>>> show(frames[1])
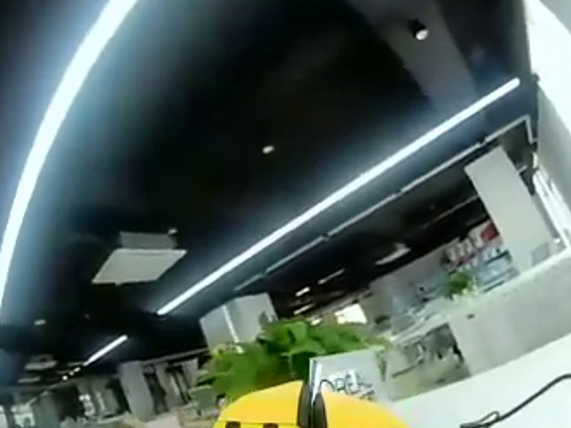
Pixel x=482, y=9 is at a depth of 234 cm.
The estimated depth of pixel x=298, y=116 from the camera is 298 cm.
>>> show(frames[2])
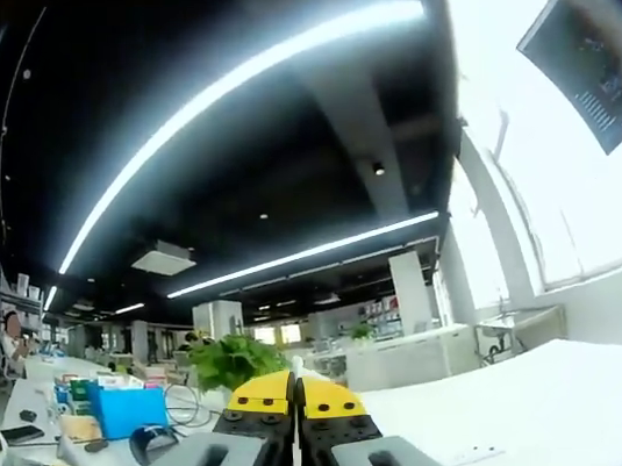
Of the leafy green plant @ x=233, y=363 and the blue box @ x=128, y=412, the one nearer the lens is the blue box.
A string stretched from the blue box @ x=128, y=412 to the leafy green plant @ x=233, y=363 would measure 39 cm.
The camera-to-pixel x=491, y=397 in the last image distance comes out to 39 cm.
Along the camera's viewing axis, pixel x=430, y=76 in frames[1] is 295 cm out.
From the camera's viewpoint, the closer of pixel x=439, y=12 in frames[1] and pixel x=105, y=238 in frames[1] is pixel x=439, y=12 in frames[1].
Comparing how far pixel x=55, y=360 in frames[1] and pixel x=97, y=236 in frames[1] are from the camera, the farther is pixel x=55, y=360 in frames[1].
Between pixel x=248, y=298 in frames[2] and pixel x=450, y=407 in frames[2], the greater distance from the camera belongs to pixel x=248, y=298 in frames[2].
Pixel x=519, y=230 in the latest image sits 145 cm from the camera.
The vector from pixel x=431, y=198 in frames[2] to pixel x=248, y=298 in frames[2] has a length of 403 cm.
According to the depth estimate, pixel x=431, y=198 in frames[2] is 348 cm from the camera.
